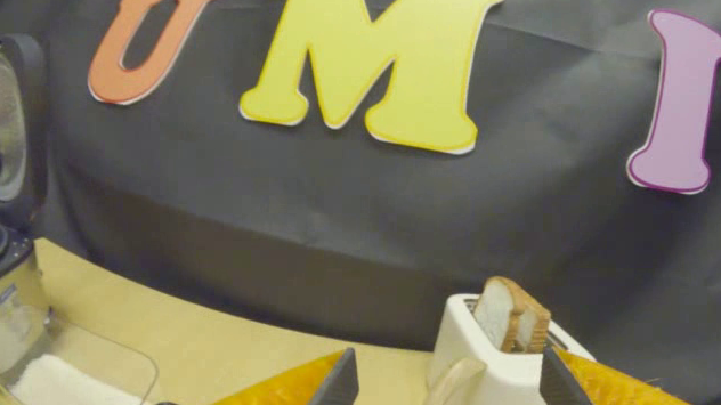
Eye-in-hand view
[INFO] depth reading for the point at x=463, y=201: 46.8 cm.
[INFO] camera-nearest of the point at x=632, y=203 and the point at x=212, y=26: The point at x=632, y=203.
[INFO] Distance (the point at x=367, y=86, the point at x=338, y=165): 12.8 cm.
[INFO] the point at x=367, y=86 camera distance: 48.9 cm.
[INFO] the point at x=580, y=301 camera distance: 45.3 cm.
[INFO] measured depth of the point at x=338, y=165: 50.5 cm.
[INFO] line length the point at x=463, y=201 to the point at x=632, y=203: 24.3 cm.
